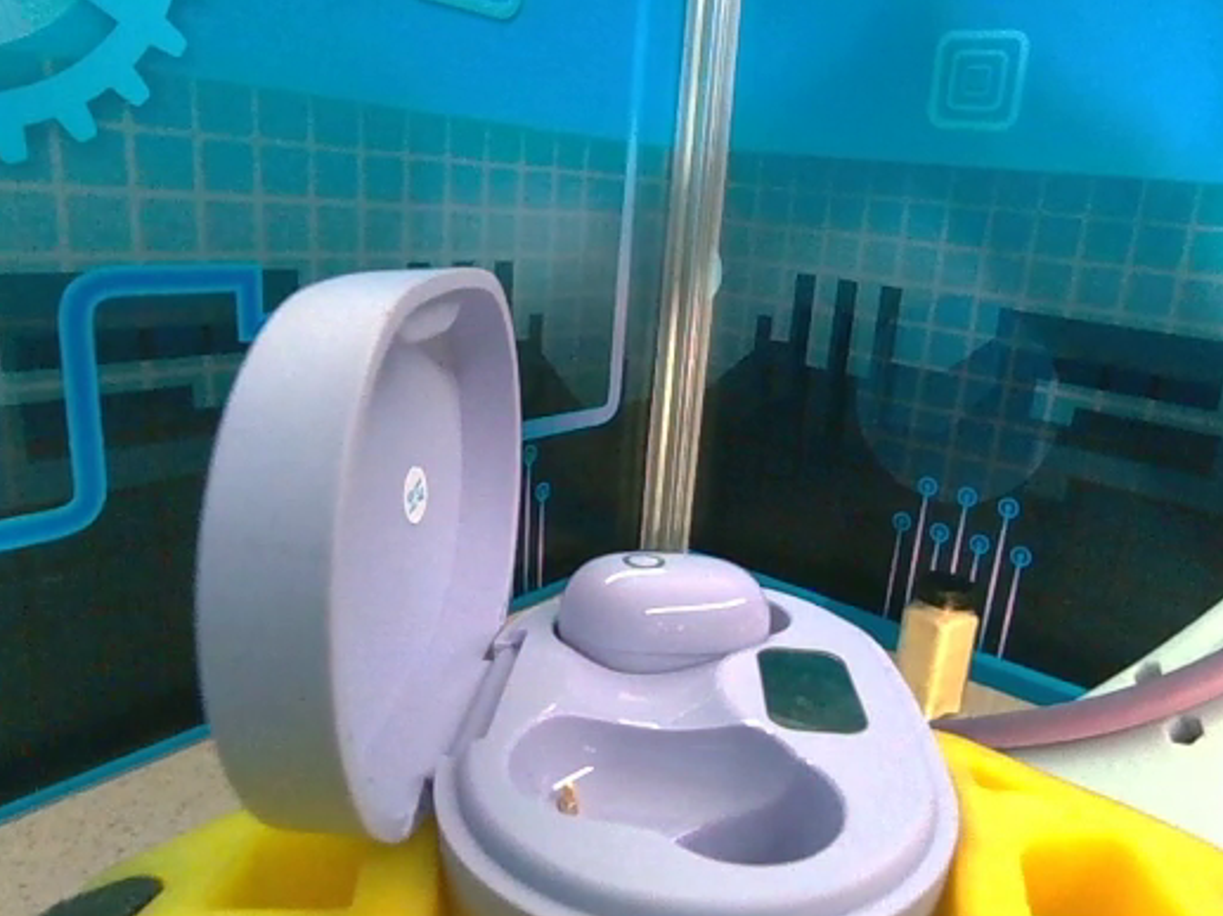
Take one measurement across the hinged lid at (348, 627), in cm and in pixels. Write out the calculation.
Physical span ~ 3.6 cm
Edges: (327, 830), (385, 272)
Span in pixels = sqrt((385 - 327)**2 + (830 - 272)**2) = 561 px
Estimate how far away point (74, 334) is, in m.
0.509
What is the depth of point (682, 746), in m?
0.073
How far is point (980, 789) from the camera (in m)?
0.073
